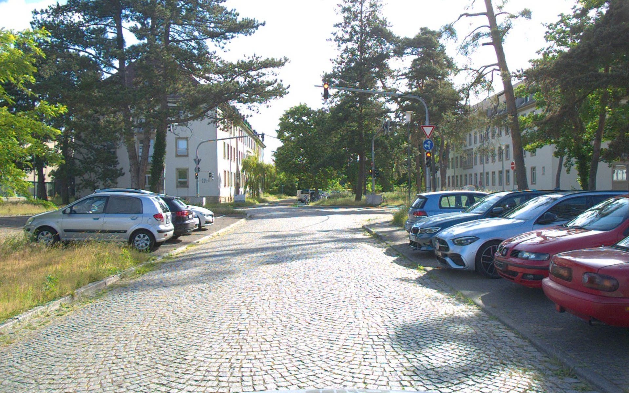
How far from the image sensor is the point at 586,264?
17.8 feet

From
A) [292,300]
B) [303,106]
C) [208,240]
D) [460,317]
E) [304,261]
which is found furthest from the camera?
[303,106]

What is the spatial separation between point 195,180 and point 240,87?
31674mm

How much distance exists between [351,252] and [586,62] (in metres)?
9.18

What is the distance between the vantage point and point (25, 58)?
465 inches

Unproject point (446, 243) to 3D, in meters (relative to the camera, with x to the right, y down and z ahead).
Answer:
(2.39, 0.91, 9.98)

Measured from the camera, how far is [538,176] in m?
67.4

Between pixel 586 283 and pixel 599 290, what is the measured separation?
18 centimetres

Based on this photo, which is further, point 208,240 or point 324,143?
point 324,143

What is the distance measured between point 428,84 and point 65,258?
50.6 metres

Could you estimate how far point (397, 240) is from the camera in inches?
662

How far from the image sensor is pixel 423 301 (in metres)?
7.50

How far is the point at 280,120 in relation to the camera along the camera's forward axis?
74.7 m

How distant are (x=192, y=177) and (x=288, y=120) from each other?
703 inches

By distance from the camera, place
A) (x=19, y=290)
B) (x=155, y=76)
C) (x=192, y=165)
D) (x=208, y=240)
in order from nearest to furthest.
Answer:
(x=19, y=290)
(x=208, y=240)
(x=155, y=76)
(x=192, y=165)

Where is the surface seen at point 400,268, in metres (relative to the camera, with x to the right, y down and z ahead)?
(1.68, 1.48, 10.93)

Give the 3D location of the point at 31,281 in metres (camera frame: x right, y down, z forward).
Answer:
(-4.57, 1.33, 8.38)

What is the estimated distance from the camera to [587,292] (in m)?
5.34

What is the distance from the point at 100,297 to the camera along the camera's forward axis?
8.34 meters

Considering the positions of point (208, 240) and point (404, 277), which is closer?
point (404, 277)

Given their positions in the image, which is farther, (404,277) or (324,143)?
(324,143)

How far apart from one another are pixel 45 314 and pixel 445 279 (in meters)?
6.38

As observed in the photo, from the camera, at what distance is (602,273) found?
17.1 feet
